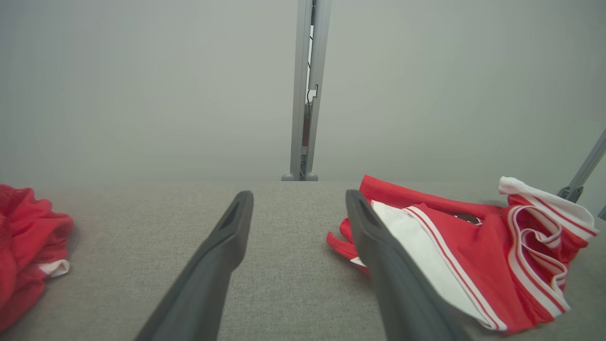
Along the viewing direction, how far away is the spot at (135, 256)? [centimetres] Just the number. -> 23.6
